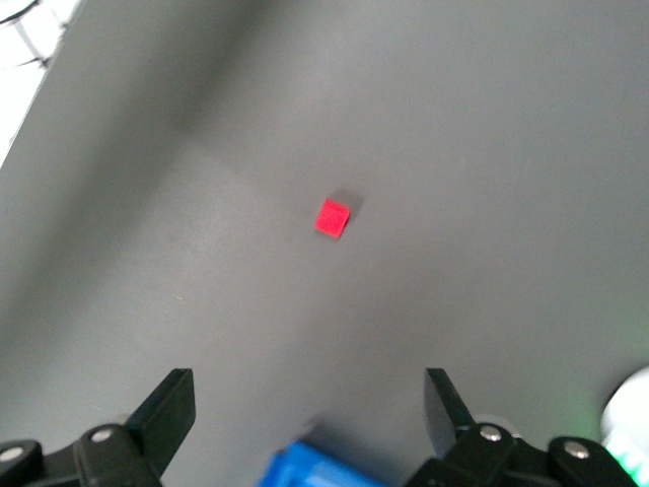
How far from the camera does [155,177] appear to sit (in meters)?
0.543

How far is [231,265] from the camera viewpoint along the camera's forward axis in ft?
1.885

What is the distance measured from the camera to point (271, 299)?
58.6 centimetres

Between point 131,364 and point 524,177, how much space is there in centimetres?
65.4

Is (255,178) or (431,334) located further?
(431,334)

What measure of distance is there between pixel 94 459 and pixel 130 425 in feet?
0.064

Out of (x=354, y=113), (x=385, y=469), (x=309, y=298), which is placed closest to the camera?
(x=354, y=113)

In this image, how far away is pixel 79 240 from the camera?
0.574m

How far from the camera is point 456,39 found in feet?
1.573

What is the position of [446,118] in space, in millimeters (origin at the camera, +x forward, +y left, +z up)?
(505, -154, 164)

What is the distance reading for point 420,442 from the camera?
2.100ft

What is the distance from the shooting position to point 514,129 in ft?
1.656

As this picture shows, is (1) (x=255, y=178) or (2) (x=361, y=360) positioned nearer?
(1) (x=255, y=178)

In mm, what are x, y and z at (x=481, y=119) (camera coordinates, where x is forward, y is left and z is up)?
(503, -199, 162)

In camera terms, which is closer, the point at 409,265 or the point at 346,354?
the point at 409,265

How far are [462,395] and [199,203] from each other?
493mm

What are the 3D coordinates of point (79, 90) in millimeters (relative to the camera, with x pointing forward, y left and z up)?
(516, 328, 205)

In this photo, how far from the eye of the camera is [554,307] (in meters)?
0.565

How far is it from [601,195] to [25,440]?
0.622 m

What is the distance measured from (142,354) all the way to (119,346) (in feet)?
0.126

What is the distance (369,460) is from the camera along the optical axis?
0.654 m

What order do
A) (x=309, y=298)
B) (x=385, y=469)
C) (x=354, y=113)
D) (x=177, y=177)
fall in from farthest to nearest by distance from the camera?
(x=385, y=469), (x=309, y=298), (x=177, y=177), (x=354, y=113)

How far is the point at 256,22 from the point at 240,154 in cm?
16.4
